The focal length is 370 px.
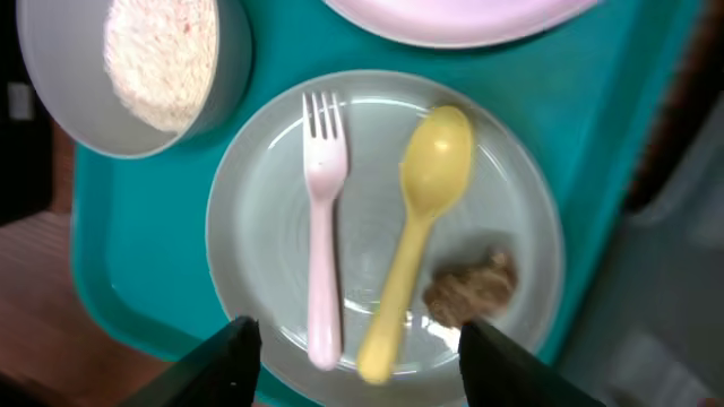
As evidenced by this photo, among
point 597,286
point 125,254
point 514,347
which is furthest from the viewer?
point 125,254

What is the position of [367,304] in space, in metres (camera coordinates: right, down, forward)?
(0.005, 0.060, 0.215)

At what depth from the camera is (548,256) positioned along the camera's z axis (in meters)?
0.17

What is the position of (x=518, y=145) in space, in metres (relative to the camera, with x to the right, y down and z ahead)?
(0.073, -0.026, 0.166)

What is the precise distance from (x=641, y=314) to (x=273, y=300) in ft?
0.61

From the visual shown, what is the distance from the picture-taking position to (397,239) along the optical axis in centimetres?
20.3

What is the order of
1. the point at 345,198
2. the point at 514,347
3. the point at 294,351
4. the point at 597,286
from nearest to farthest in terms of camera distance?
the point at 514,347 < the point at 597,286 < the point at 345,198 < the point at 294,351

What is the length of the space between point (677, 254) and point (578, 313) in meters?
0.06

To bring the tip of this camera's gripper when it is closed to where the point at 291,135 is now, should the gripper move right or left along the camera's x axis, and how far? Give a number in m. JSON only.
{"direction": "left", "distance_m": 0.037}

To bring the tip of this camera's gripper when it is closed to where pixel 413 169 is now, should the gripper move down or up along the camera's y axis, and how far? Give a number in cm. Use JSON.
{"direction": "up", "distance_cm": 5.1}

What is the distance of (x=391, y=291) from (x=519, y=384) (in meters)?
0.14

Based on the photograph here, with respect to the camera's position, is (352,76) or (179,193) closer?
(352,76)

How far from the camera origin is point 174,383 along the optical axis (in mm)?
59

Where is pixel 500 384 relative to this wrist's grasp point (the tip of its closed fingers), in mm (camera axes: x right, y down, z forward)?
(27, 0, -26)

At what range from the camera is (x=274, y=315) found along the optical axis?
0.23 metres

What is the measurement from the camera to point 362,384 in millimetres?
223

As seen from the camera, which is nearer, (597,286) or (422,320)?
(597,286)

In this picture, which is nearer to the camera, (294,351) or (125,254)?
(294,351)

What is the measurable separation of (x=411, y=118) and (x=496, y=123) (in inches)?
1.61

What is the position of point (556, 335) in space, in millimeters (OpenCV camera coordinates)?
(97, 66, 180)

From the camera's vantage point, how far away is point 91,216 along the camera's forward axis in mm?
252

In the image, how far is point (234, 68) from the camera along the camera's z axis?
7.29 inches

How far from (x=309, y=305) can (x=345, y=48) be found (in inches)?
5.86

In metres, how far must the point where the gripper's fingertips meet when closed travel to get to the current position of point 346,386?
0.15

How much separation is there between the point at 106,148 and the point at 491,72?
7.90 inches

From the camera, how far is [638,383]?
124 mm

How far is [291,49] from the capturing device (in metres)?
0.20
